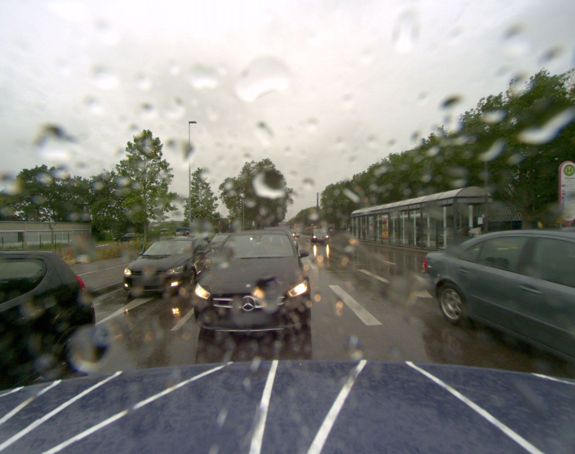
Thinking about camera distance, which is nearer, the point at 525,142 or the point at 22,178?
the point at 525,142

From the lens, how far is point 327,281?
8.07m

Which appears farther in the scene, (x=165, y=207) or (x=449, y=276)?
(x=165, y=207)

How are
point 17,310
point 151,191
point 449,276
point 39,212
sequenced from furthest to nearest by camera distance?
point 39,212
point 151,191
point 449,276
point 17,310

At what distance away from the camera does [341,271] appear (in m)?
9.67

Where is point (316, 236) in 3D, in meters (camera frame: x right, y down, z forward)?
(3.01, 1.03, 28.38)

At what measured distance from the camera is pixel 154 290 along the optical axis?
19.0 ft

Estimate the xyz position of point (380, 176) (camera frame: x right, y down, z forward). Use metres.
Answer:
(20.72, -11.36, 59.78)

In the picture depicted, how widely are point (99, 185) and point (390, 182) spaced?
197 feet

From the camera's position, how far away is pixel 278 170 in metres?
62.3

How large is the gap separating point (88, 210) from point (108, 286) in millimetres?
66948

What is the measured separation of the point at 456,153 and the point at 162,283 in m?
39.1

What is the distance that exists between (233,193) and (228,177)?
377 centimetres

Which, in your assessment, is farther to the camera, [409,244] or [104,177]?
[104,177]

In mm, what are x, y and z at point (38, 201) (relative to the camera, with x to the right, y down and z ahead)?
(-54172, -5604, 54175)

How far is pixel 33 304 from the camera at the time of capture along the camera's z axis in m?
2.66

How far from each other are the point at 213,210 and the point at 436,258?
1159 inches

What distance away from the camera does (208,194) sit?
31471 mm

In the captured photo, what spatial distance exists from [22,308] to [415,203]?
17.2 metres

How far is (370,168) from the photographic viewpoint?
68.6 meters

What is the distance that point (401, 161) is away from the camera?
191ft

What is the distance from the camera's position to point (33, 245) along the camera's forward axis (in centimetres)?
3380

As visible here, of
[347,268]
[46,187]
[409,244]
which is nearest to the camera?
[347,268]
